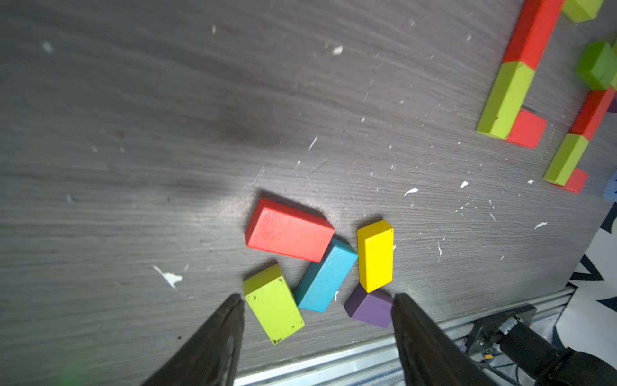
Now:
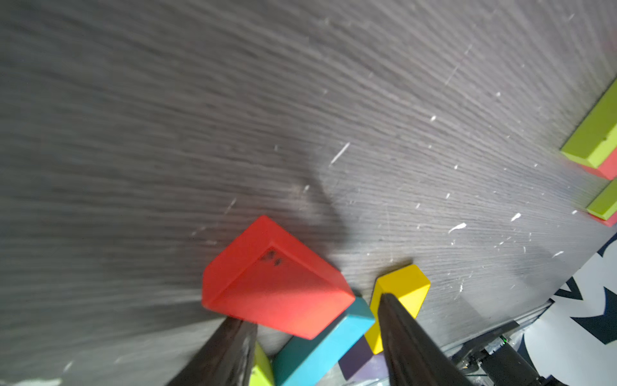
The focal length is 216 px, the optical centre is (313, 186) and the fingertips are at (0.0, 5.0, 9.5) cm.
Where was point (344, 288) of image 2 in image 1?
[327, 226]
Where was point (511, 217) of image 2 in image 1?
[460, 185]
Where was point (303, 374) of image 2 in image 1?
[314, 296]
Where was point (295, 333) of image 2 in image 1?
[300, 256]
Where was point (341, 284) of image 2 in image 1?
[326, 222]
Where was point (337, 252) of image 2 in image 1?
[323, 205]
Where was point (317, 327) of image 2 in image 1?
[314, 252]
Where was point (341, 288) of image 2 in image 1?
[326, 223]
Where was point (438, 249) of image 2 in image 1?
[400, 209]
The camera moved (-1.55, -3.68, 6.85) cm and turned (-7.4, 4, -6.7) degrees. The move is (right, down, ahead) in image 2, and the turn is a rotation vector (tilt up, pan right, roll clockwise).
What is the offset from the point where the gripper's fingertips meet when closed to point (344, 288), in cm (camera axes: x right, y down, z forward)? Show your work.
Match in image 1: (327, 226)
Lens distortion: small
With the camera's turn undone = (327, 226) rotated by (7.4, -4, 6.7) degrees = (309, 198)
Disparity in y = 198 − 288 = -90 px
Pixels from centre = 198 − 186 = 12 px
Depth = (focal length × move down − pixels from centre × move ahead) ÷ disparity = (216 × (-3.68) − 12 × 6.85) ÷ (-90) = (-794.88 − 82.2) ÷ (-90) = -877.08 ÷ (-90) = 9.7 cm
Right of the camera ≈ 1.4 cm
Down from the camera ≈ 4.3 cm
Offset = (right, down, depth) − fingertips = (1.4, 4.3, 9.7) − (0.0, 5.0, 9.5) = (1.4, -0.7, 0.2) cm
Between the fingers? maybe
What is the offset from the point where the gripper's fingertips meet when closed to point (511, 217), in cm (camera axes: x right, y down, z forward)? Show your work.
Match in image 1: (460, 185)
Lens distortion: small
With the camera's turn undone = (460, 185) rotated by (7.4, -4, 6.7) degrees = (440, 173)
Disparity in x = 440 − 511 = -71 px
Pixels from centre = 440 − 313 = 127 px
Depth = (focal length × move right − pixels from centre × move ahead) ÷ disparity = (216 × (-1.55) − 127 × 6.85) ÷ (-71) = (-334.8 − 869.95) ÷ (-71) = -1204.75 ÷ (-71) = 17.0 cm
Right of the camera = (x − centre x) × depth ÷ focal length = (511 − 313) × 17.0 ÷ 216 = 15.6 cm
Down from the camera = (y − centre y) × depth ÷ focal length = (217 − 186) × 17.0 ÷ 216 = 2.4 cm
Offset = (right, down, depth) − fingertips = (15.6, 2.4, 17.0) − (0.0, 5.0, 9.5) = (15.6, -2.6, 7.5) cm
Between the fingers? no
